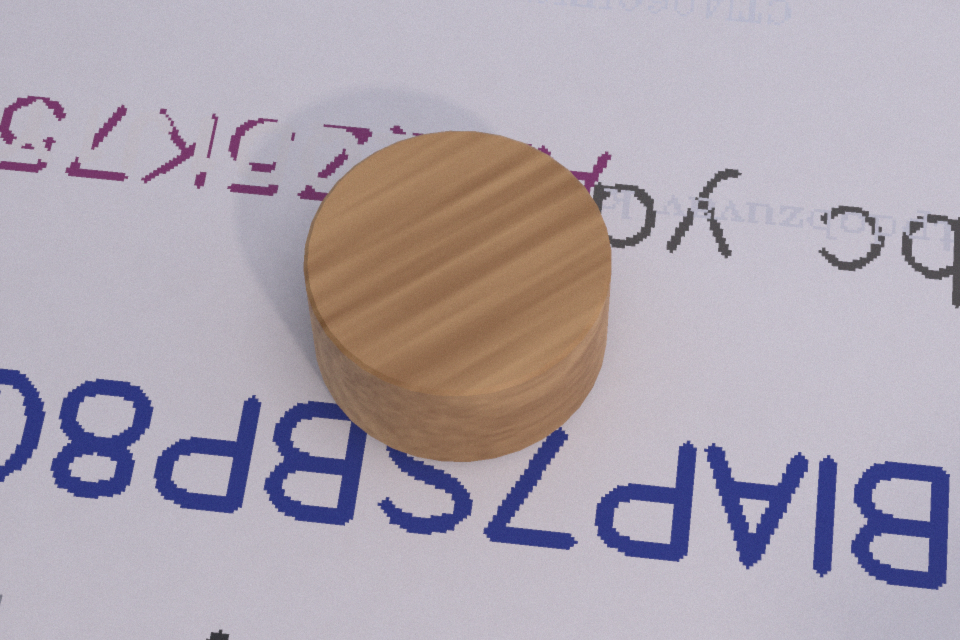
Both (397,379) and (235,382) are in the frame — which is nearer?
(397,379)

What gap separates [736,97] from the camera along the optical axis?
48.2 cm

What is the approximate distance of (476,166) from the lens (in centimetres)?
44.2

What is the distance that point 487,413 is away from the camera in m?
0.427

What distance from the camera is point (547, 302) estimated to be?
1.404ft

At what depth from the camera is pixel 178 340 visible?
45.7cm

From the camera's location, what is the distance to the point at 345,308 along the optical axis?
0.428m

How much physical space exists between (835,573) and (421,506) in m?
0.075

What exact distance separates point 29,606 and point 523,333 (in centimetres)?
10.0

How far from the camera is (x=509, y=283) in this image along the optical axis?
1.410 ft

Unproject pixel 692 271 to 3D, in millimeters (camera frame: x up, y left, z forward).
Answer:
(9, -41, 463)

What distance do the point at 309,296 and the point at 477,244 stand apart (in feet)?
0.103

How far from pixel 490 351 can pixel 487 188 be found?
1.32 inches

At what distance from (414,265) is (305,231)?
4.3 centimetres

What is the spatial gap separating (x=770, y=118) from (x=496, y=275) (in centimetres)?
8.0

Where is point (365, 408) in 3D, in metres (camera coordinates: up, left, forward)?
(-0.016, 0.021, 0.437)

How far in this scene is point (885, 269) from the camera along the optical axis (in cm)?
46.2

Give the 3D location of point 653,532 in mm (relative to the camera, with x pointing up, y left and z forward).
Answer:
(-38, -31, 436)

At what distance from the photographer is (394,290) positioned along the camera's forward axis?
1.409 feet

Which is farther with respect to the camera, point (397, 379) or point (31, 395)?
point (31, 395)
